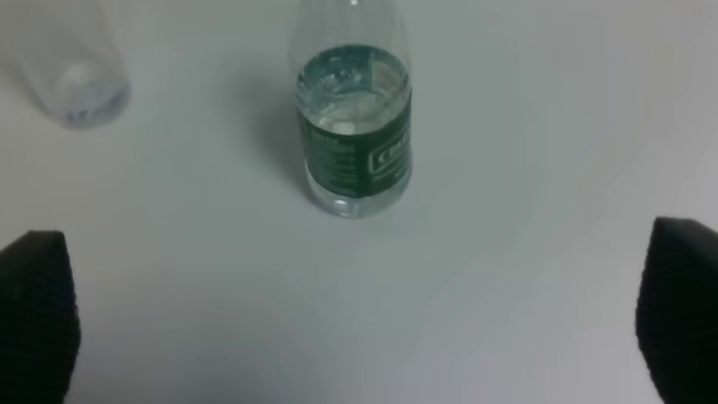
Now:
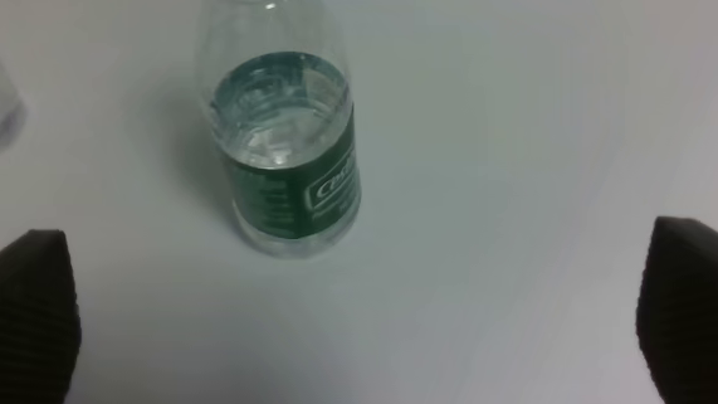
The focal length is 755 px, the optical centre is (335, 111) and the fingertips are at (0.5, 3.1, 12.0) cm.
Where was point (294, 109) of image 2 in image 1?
[360, 93]
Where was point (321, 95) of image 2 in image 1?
[383, 82]
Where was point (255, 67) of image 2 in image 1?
[334, 55]
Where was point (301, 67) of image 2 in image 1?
[369, 58]
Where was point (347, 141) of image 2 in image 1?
[405, 119]
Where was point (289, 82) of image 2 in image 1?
[358, 70]
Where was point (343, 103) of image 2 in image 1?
[403, 89]
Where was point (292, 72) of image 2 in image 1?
[361, 62]
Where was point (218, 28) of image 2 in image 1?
[312, 17]
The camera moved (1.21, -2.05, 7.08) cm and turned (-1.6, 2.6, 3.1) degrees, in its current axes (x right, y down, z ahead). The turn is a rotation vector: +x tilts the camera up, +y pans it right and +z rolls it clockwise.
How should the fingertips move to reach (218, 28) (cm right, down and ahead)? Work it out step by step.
Same point in image 1: (312, 17)
Lens distortion: small
Without the rotation = (312, 17) rotated by (1.6, -2.6, -3.1) degrees = (272, -2)
Parallax in x = 272 − 218 = 54 px
Pixels from centre = 272 − 335 = -63 px
Depth = (focal length × move right − pixels from centre × move ahead) ÷ parallax = (755 × 1.21 − (-63) × 7.08) ÷ 54 = (913.55 − (-446.04)) ÷ 54 = 1359.59 ÷ 54 = 25.2 cm
Right of the camera = (x − centre x) × depth ÷ focal length = (218 − 335) × 25.2 ÷ 755 = -3.9 cm
Down from the camera = (y − centre y) × depth ÷ focal length = (28 − 111) × 25.2 ÷ 755 = -2.8 cm
Offset = (right, down, depth) − fingertips = (-3.9, -2.8, 25.2) − (0.5, 3.1, 12.0) = (-4.4, -5.9, 13.2) cm
Between the fingers? no
